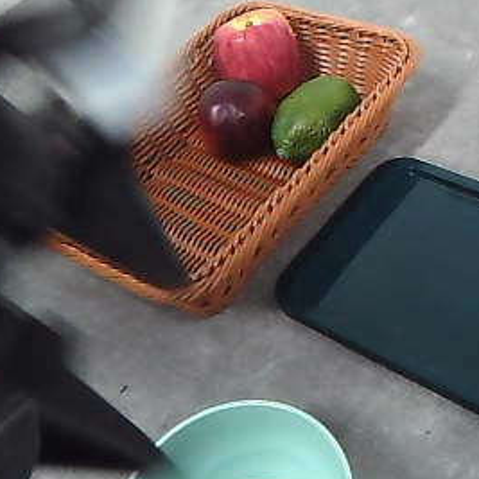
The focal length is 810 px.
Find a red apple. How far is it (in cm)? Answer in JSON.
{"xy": [253, 45], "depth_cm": 63.8}
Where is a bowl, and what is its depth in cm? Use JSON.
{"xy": [244, 442], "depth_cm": 44.9}
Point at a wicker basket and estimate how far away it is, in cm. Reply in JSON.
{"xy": [225, 212], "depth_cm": 60.4}
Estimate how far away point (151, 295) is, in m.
0.505
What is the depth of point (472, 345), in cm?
49.5
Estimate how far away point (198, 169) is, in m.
0.642
